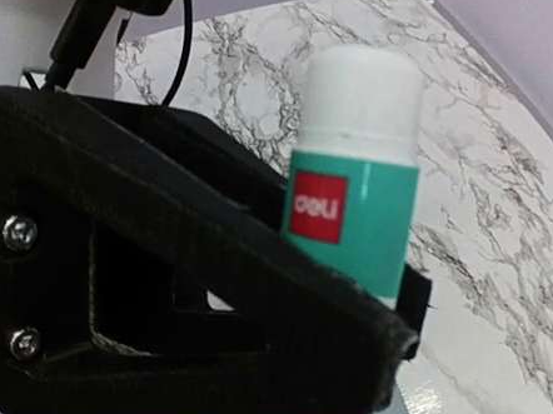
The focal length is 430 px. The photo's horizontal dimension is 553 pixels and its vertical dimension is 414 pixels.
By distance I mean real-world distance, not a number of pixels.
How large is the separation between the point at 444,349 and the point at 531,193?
0.732ft

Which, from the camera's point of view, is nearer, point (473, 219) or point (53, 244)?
point (53, 244)

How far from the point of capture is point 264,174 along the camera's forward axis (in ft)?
0.293

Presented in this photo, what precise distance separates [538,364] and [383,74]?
0.408 m

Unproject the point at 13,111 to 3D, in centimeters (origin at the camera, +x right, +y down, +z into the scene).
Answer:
(-4.4, -1.6, 6.2)

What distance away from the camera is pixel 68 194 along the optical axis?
0.061 metres

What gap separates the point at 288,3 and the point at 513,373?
1.970ft

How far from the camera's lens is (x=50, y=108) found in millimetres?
68

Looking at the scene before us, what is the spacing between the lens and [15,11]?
0.088 meters

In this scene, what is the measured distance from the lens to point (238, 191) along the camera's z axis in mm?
90

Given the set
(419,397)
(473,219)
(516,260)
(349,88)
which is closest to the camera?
(349,88)

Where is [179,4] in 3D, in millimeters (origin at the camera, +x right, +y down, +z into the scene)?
(-153, -318, 617)

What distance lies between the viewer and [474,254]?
1.331ft

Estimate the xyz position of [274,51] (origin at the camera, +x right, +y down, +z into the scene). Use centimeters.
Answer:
(-0.3, -21.3, 57.0)

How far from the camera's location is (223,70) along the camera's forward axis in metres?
0.551

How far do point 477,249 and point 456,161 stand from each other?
0.112 meters

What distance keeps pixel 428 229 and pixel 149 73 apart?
1.341 ft

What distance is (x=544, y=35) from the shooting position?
47.7 centimetres

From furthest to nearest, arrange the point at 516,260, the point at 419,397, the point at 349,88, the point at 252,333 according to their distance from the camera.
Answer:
the point at 516,260 > the point at 419,397 > the point at 252,333 > the point at 349,88

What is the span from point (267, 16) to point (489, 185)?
1.327 ft

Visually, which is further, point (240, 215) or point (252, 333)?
point (252, 333)

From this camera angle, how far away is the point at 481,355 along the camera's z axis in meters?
0.351

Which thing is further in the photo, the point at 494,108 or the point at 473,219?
the point at 494,108
